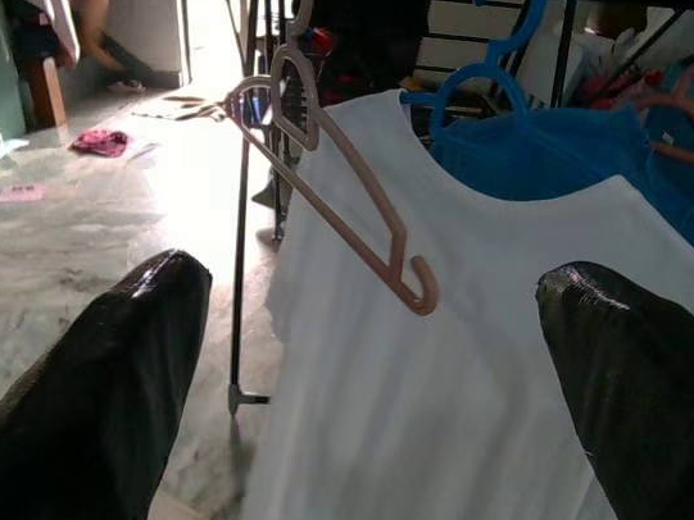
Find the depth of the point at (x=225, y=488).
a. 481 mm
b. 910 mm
b. 910 mm
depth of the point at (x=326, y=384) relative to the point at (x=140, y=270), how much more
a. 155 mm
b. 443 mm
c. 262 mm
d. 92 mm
b. 443 mm
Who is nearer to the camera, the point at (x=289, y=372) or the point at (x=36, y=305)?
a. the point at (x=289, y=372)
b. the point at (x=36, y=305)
a. the point at (x=289, y=372)
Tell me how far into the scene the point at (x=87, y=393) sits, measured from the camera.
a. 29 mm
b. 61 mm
b. 61 mm
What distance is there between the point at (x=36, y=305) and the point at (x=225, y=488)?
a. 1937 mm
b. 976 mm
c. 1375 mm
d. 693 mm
d. 693 mm
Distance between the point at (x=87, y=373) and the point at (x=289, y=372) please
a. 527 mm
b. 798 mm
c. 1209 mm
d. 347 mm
a. 527 mm
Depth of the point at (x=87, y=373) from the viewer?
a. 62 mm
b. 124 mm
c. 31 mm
a. 62 mm
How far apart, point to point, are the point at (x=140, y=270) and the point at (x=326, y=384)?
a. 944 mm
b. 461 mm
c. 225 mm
b. 461 mm
